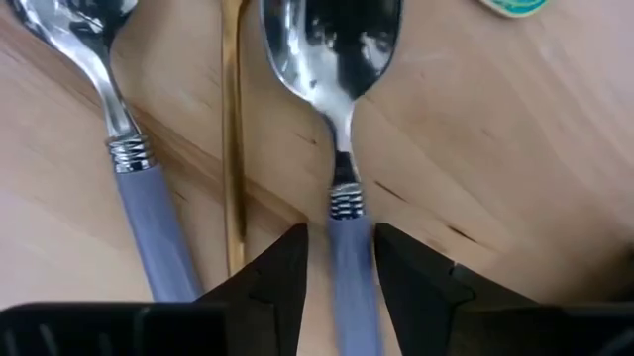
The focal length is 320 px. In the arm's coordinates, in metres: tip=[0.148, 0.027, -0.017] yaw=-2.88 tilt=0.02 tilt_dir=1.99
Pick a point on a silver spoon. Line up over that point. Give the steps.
Silver spoon: at (77, 25)
Spot straight below the gripper: (345, 235)
Offset right in the image: about -0.067 m
Offset up in the image: about 0.064 m
Image right, in the arm's axes = (cos(yaw), sin(yaw)) = (cos(-2.88), sin(-2.88)) = (-0.966, -0.259)
Image up, in the arm's axes = (-sin(yaw), cos(yaw)) = (0.259, -0.966)
Move = offset right * image right + offset up * image up = -0.067 * (-0.966, -0.259) + 0.064 * (0.259, -0.966) = (0.081, -0.044) m
New position = tip + move = (0.148, 0.027) + (0.081, -0.044) = (0.229, -0.017) m
Distance to move = sqrt(0.081^2 + (-0.044)^2) = 0.092 m
Already lined up (within 0.02 m)? 0.092 >= 0.02, so no
